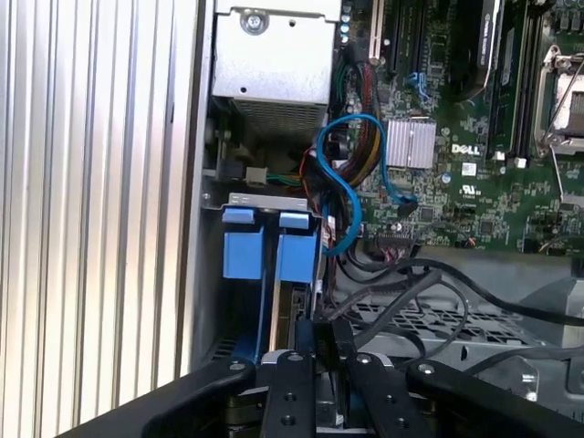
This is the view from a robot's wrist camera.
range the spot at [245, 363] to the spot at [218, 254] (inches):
6
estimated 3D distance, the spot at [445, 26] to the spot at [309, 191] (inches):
8
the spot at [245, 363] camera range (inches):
4
